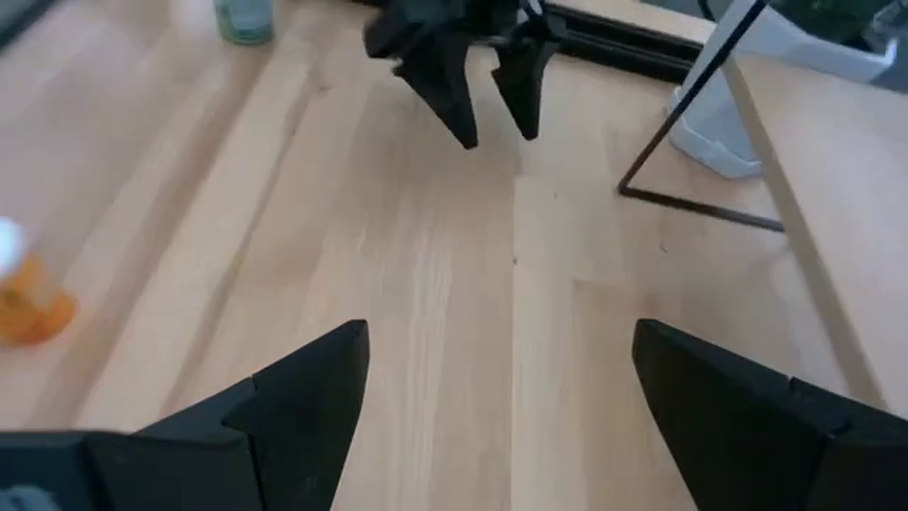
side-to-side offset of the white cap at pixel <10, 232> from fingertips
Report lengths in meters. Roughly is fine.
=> Best guess: 0.22 m left.
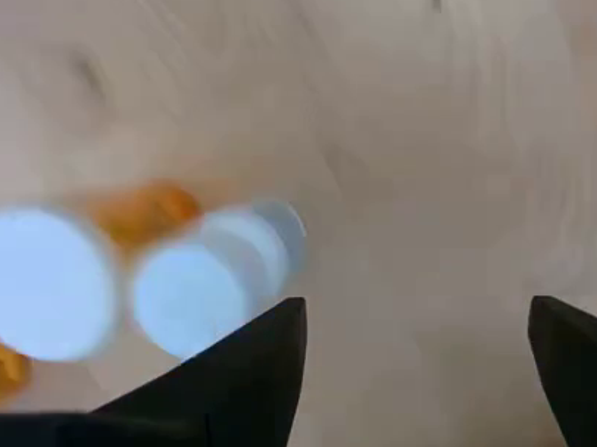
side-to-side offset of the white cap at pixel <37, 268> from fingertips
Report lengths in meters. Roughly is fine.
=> Best guess: 0.10 m left.
